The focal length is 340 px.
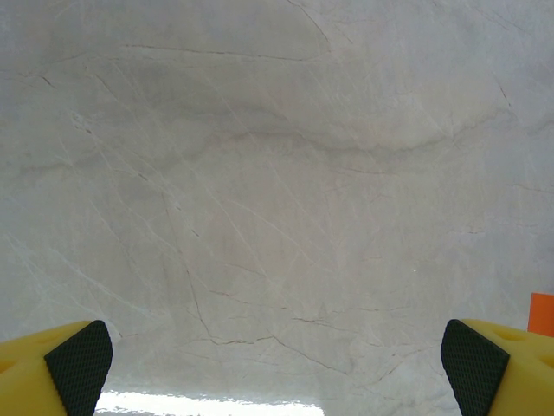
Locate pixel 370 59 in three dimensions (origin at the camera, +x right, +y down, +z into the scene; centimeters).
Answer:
(6.4, -9.8, 22.1)

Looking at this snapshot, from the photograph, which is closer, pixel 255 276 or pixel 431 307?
pixel 255 276

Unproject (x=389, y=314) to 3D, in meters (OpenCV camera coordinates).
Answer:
(0.080, 0.071, 0.229)

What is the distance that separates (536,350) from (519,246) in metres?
0.255

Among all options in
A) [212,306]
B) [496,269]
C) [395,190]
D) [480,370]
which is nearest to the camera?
[480,370]

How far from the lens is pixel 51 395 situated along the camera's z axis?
0.070 meters

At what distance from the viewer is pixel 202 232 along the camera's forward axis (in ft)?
0.599

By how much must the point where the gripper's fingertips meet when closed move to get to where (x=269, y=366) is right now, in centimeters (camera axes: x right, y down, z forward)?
(-0.2, 5.6, 10.5)

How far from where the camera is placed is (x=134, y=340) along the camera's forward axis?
17.0 centimetres

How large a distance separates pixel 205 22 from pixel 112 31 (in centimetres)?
4.8

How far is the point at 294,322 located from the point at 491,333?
13.6 centimetres

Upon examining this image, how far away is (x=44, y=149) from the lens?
15.6 cm

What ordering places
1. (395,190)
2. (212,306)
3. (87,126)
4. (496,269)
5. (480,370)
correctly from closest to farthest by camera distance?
(480,370) → (87,126) → (212,306) → (395,190) → (496,269)

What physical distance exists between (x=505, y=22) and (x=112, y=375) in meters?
0.366

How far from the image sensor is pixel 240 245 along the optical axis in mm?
190

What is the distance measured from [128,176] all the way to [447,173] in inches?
8.45

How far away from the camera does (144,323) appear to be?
0.172 meters

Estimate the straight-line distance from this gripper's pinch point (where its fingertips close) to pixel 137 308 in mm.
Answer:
105

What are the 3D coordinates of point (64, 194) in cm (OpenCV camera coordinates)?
(-9.8, -0.7, 15.9)

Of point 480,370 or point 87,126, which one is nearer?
point 480,370

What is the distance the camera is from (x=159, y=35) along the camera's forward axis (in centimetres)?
17.4

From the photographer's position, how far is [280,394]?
0.200 metres

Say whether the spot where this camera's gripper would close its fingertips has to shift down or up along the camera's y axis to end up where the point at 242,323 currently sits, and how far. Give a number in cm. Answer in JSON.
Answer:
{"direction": "down", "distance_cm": 2.9}

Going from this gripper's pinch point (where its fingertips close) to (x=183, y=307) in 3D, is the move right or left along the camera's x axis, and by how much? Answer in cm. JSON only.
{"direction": "left", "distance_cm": 4.7}

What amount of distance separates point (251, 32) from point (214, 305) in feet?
0.506

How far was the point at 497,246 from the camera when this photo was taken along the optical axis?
26.7 centimetres

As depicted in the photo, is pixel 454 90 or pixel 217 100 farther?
pixel 454 90
